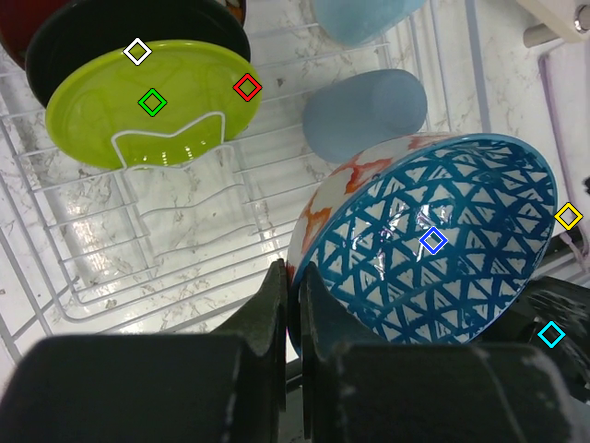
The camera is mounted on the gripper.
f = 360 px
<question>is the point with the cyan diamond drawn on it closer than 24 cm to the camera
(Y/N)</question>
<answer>N.</answer>
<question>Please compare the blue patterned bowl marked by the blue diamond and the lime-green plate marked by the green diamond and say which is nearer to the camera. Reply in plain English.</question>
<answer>The blue patterned bowl, by the look of it.</answer>
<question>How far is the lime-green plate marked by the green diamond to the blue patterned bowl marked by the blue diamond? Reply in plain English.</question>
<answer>~19.7 cm</answer>
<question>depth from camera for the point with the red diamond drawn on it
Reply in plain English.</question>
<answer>Roughly 26.6 cm.</answer>
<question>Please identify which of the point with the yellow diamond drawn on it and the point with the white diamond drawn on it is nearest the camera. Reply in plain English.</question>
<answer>Looks like the point with the white diamond drawn on it.</answer>
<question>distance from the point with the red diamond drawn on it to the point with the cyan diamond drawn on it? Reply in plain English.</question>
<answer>The distance is about 42.2 cm.</answer>
